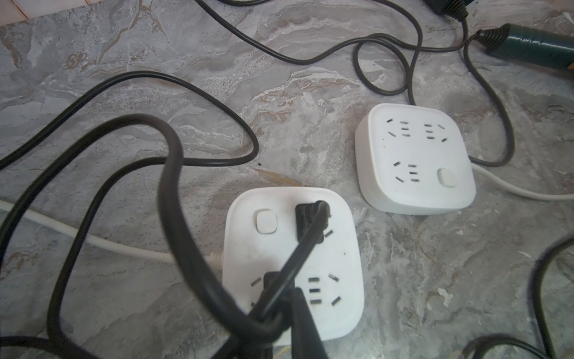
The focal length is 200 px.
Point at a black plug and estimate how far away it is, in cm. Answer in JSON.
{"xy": [305, 210], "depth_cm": 13.5}
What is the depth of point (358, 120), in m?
0.218
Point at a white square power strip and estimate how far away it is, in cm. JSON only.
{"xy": [413, 162], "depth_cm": 17.3}
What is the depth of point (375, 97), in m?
0.231
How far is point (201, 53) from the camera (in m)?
0.221
